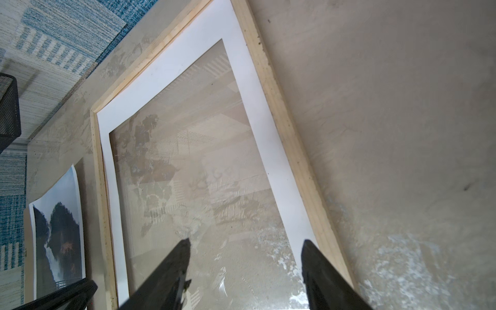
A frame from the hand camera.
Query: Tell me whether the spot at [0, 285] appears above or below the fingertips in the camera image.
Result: below
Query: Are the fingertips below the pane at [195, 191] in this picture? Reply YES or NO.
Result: YES
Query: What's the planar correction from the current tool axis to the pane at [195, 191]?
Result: 6.1 centimeters to the left, then 5.1 centimeters down
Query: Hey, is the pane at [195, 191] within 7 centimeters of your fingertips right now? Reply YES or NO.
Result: NO
